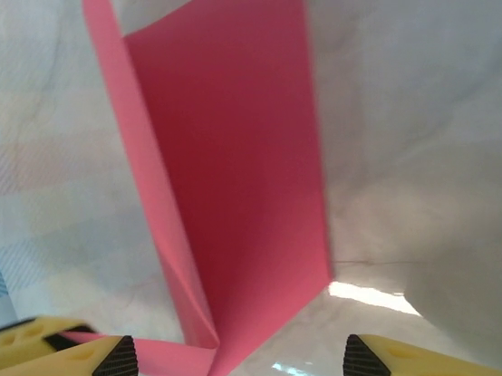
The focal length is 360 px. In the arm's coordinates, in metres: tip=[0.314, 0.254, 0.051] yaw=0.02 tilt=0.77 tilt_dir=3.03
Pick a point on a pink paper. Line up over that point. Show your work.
Pink paper: pixel (221, 139)
Going straight down, the gripper lands at: (321, 292)
Offset right in the picture ≈ -0.040 m
Offset up in the picture ≈ 0.047 m
Picture right, in the arm's axes = (cos(yaw), sin(yaw)) = (cos(0.02), sin(0.02)) = (1.000, 0.020)
Picture up, in the arm's axes = (-sin(yaw), cos(yaw)) = (-0.020, 1.000)
Move = offset right × picture right + offset up × picture up = -0.040 × (1.000, 0.020) + 0.047 × (-0.020, 1.000) = (-0.041, 0.046) m
Goal = tip + move = (0.314, 0.254) + (-0.041, 0.046) = (0.273, 0.300) m
Distance to move = √((-0.041)² + 0.046²) = 0.062 m
Lined up to begin with (within 0.02 m)? 0.062 ≥ 0.02, so no
